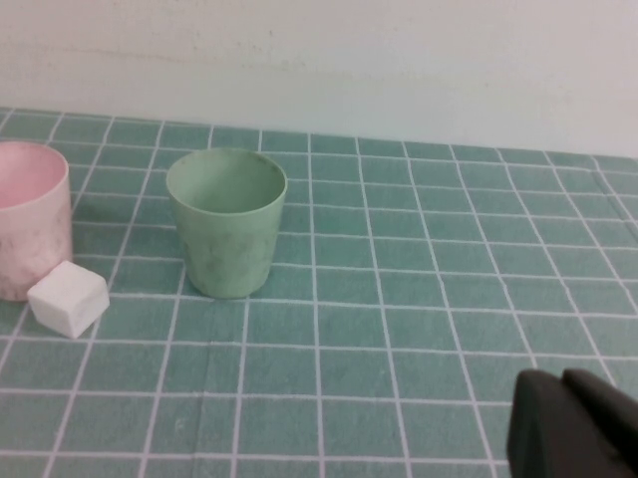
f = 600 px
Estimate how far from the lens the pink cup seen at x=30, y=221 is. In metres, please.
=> 0.368
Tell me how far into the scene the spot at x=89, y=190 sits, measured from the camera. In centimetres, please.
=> 52.1
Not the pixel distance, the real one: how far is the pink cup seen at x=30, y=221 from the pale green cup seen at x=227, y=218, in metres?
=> 0.119
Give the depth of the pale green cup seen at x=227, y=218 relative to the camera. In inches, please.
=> 14.5
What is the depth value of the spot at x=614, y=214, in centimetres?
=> 57.4
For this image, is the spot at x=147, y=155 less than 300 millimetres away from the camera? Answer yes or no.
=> no
